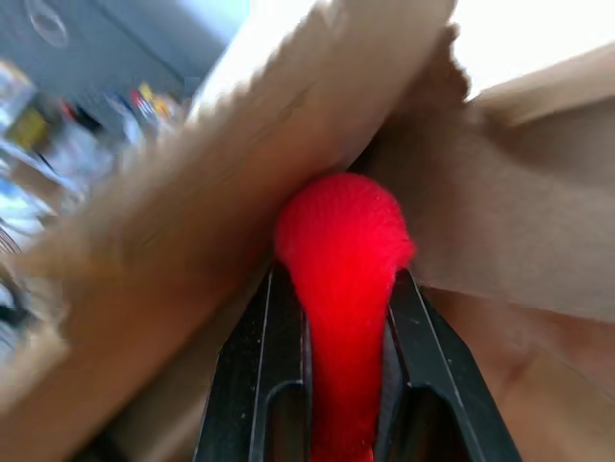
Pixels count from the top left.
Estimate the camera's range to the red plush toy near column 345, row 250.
68 millimeters
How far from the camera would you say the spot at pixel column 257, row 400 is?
57 millimeters
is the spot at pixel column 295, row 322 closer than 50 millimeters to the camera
no
